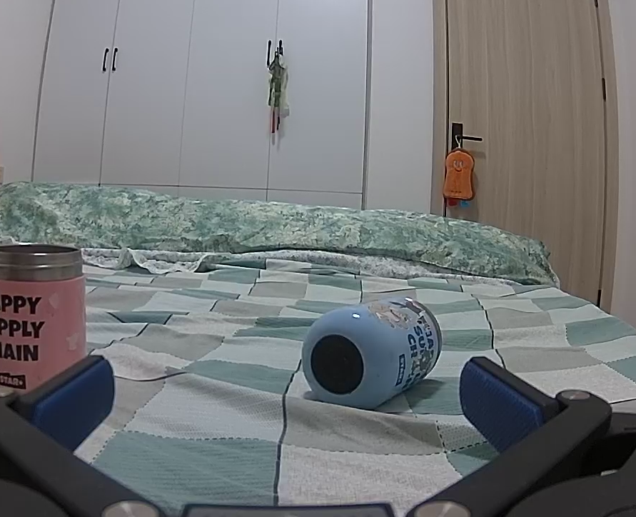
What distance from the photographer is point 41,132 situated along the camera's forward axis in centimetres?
252.8

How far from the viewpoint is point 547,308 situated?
784 millimetres

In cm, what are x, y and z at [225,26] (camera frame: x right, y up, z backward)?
(-44.8, 113.1, -239.7)

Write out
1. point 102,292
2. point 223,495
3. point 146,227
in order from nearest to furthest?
1. point 223,495
2. point 102,292
3. point 146,227

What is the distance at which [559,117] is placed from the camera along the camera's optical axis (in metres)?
2.29

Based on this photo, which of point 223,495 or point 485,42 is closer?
point 223,495

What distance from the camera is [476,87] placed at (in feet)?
7.59

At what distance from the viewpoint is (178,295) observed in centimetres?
81.2

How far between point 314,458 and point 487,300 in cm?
63.6

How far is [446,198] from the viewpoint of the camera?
2333 mm

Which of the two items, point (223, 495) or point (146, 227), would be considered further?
point (146, 227)

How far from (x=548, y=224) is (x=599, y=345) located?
6.462ft

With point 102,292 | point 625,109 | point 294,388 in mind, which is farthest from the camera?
point 625,109

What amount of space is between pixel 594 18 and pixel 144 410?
2.75 m

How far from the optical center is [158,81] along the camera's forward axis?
2.45 metres

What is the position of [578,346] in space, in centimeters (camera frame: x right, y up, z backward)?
(29.4, -10.2, -54.3)

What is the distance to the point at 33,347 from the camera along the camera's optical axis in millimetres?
325

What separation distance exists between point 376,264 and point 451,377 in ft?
2.21

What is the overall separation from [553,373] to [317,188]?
2.02 metres

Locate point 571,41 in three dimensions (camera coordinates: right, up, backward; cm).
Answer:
(126.4, 104.6, -224.8)

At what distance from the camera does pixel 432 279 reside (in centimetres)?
110.0

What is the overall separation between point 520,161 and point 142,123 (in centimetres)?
183.1
